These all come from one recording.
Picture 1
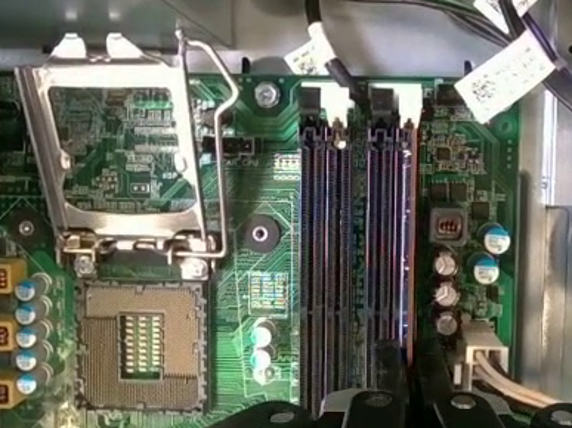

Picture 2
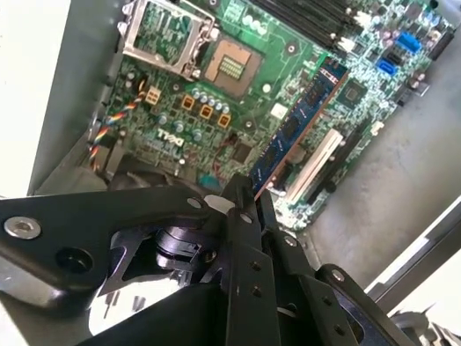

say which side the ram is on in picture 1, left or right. right
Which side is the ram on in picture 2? right
